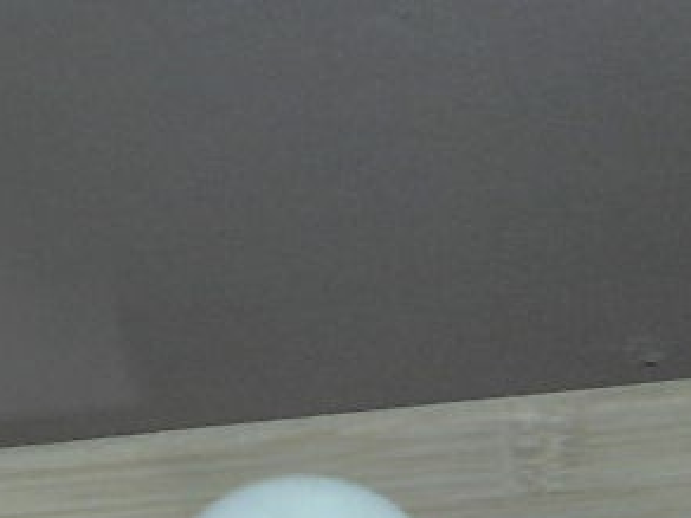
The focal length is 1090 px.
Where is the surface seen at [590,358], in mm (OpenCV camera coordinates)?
(58, 23, 273)

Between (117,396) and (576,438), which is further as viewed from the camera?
(117,396)

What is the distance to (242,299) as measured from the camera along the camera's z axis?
278 millimetres

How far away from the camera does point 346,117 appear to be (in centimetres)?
27.6

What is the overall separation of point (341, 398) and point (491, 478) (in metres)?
0.04

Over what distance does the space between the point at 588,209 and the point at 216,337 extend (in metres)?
0.10

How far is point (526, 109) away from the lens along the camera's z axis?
10.75 inches

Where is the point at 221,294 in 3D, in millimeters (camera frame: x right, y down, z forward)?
(-32, 9, 278)

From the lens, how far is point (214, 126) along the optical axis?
0.911 ft

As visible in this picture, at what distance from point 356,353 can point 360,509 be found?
0.10m

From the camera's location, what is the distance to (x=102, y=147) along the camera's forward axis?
0.28m

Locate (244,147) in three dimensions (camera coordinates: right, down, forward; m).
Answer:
(-0.026, -0.028, 0.277)

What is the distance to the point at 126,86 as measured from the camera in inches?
10.98

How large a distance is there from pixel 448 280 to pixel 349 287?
0.02m

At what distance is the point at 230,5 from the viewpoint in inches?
10.90

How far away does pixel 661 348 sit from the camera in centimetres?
27.2

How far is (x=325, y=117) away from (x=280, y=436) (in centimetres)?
8.0

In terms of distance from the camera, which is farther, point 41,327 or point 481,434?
point 41,327

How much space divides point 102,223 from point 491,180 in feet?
0.33

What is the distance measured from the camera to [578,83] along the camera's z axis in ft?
0.89

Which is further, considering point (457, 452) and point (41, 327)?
point (41, 327)
